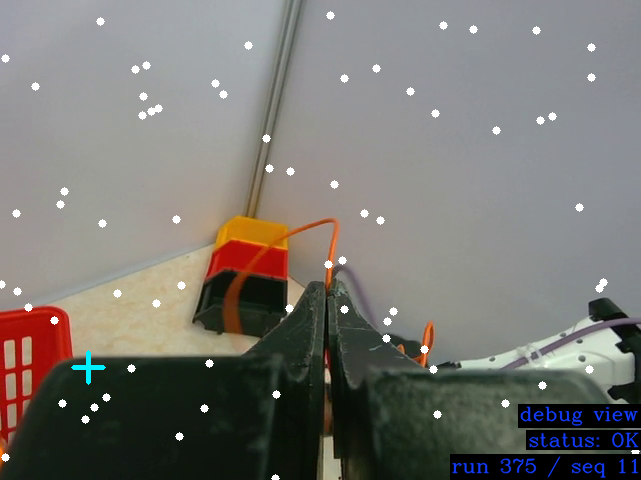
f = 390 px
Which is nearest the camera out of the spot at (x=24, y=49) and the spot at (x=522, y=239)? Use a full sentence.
Between the spot at (x=24, y=49) and the spot at (x=522, y=239), the one that comes first in depth is the spot at (x=24, y=49).

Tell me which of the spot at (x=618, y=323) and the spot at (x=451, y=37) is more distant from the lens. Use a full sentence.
As for the spot at (x=618, y=323) and the spot at (x=451, y=37), the farther away is the spot at (x=451, y=37).

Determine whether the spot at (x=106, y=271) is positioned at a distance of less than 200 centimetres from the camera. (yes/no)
Yes.

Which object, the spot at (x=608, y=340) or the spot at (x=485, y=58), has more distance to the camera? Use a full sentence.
When the spot at (x=608, y=340) and the spot at (x=485, y=58) are compared by camera distance, the farther is the spot at (x=485, y=58).

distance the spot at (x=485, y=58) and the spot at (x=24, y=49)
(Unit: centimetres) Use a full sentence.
As the crow flies, the spot at (x=485, y=58) to the spot at (x=24, y=49) is 71.4 centimetres.

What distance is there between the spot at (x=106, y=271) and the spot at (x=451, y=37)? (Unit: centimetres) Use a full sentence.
Measured in 3D, the distance from the spot at (x=106, y=271) to the spot at (x=451, y=37) is 83.4 centimetres.

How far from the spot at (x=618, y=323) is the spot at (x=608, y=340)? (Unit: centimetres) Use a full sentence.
From the spot at (x=608, y=340) to the spot at (x=618, y=323) it is 2.7 centimetres.

